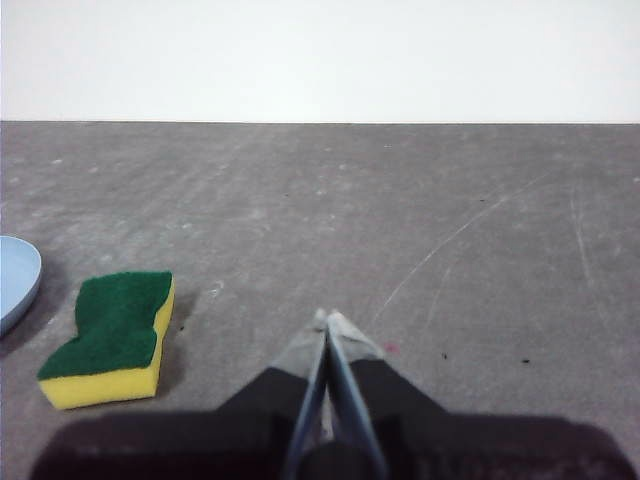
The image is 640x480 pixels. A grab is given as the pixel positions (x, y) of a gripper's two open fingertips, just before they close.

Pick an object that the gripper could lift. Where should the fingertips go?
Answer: [[72, 318], [191, 301]]

